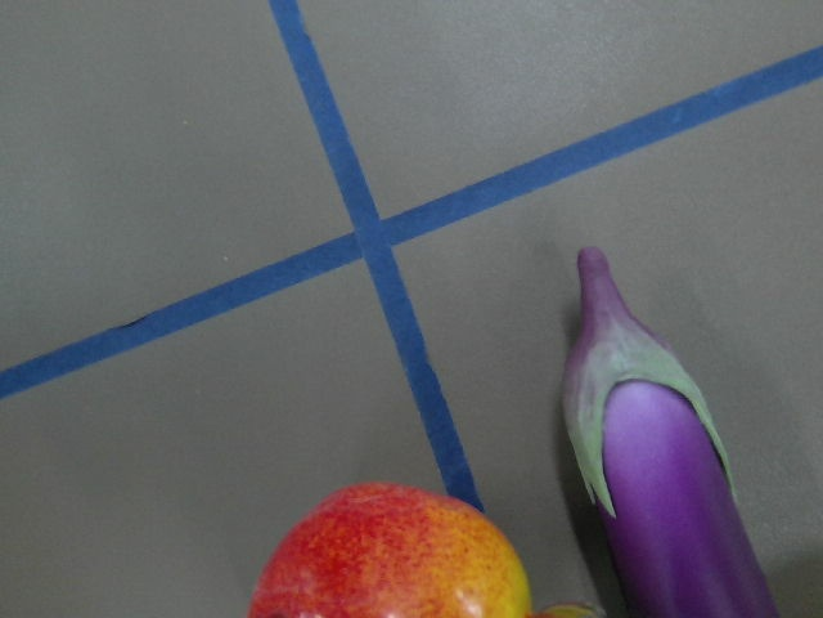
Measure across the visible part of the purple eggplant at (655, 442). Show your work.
True size ~ 3.9 cm
Endpoints: (580, 471), (712, 421)
Size in the image = sqrt((712 - 580)**2 + (471 - 421)**2) = 141 px
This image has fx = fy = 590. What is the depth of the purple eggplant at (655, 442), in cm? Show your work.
Distance from the camera = focal length * true size / size in the image = 590 * 3.9 / 141 = 16.3 cm
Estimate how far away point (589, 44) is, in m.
0.203
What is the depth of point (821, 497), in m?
0.183
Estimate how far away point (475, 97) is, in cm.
20.8
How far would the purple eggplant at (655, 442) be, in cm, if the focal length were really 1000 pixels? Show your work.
Distance from the camera = focal length * true size / size in the image = 1000 * 3.9 / 141 = 27.7 cm
